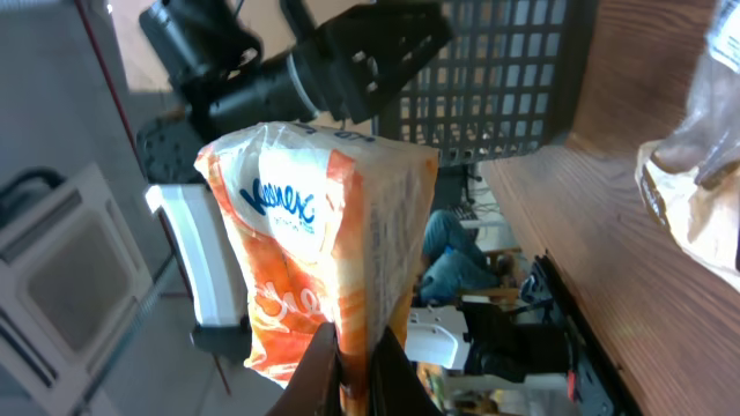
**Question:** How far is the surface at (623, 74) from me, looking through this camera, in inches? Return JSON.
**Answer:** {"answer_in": 15.8}

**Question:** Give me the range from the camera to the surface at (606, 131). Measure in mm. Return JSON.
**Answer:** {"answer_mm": 434}

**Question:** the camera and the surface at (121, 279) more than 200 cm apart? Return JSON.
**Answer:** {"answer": true}

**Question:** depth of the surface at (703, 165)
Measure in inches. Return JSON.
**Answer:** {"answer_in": 9.8}

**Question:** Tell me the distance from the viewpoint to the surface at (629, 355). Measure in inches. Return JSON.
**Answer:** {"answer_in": 15.7}

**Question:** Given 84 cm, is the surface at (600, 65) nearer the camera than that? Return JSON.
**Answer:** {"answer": true}

